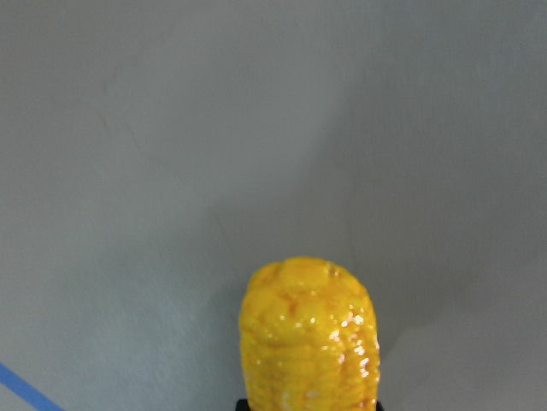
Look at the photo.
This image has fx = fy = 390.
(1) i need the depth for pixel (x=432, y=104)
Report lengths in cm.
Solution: 15.6 cm.
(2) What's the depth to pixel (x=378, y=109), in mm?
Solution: 159 mm.
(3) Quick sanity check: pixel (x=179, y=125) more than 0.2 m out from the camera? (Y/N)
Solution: N.
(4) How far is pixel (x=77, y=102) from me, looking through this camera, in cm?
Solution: 17.1 cm.
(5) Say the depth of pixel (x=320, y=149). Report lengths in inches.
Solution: 6.5 in.
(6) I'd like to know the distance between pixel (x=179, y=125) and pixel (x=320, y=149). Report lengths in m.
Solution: 0.061 m.
